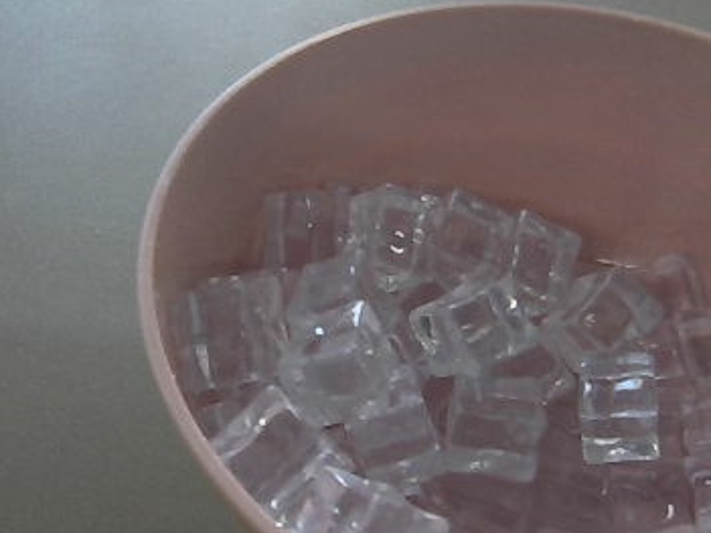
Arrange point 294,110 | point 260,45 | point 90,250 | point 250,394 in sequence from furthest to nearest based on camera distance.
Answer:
point 260,45 → point 90,250 → point 294,110 → point 250,394

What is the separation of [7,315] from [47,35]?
0.17 m

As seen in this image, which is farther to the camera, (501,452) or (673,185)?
(673,185)

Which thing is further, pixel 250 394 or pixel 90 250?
pixel 90 250

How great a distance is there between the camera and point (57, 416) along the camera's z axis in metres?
0.29

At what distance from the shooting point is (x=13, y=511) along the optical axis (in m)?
0.27

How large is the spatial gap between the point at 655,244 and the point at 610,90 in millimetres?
50

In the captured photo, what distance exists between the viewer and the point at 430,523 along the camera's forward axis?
0.617ft

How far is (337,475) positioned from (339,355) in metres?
0.04

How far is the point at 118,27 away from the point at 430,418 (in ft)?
0.92

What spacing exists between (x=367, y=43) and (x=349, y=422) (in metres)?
0.11

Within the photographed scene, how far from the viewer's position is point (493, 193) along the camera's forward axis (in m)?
0.30

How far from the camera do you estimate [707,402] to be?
0.25m

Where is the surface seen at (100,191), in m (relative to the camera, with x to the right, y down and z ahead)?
(-0.098, -0.029, 0.363)

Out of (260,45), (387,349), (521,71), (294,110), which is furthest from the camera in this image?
(260,45)

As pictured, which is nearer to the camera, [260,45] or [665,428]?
[665,428]

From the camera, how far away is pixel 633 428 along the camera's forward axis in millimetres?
251

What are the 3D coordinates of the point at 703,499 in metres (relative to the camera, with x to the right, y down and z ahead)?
(0.088, 0.059, 0.239)

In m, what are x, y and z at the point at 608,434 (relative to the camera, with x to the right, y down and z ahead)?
(0.067, 0.045, 0.250)

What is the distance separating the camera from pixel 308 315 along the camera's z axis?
238 mm

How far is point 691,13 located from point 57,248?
1.052 feet

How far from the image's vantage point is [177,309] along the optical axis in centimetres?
21.6

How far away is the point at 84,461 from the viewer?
0.921ft
